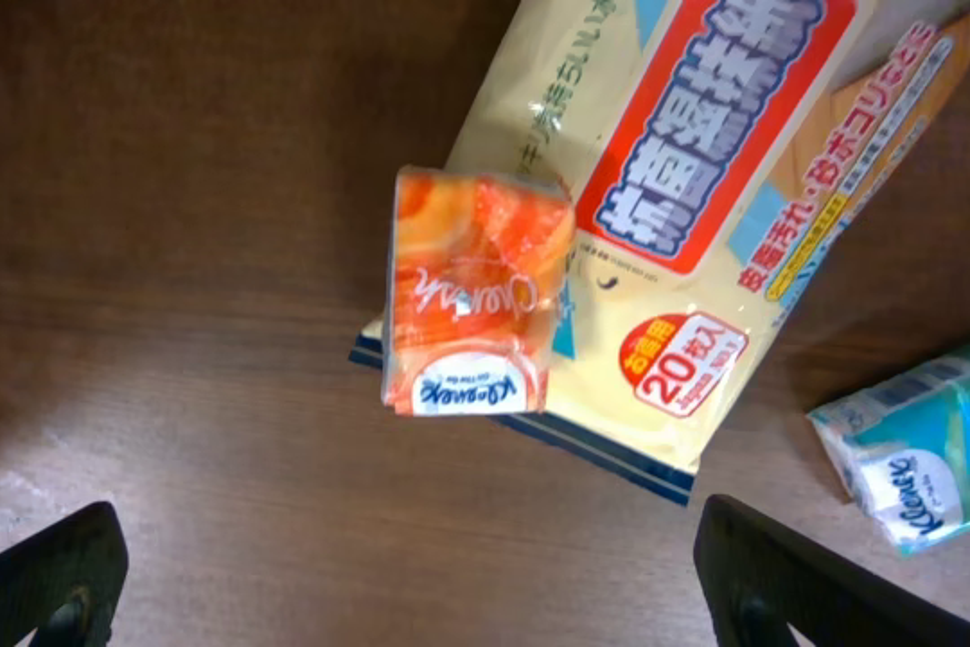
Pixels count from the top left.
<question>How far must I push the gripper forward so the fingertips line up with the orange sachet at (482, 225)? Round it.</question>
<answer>9 cm.</answer>
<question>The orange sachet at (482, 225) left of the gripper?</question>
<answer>No.</answer>
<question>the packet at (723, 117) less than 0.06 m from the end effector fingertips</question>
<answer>No.</answer>
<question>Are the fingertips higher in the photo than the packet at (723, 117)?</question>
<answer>No.</answer>
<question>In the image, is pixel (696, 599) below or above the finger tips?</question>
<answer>Below.</answer>
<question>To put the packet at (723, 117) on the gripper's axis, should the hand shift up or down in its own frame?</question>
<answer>Up.</answer>
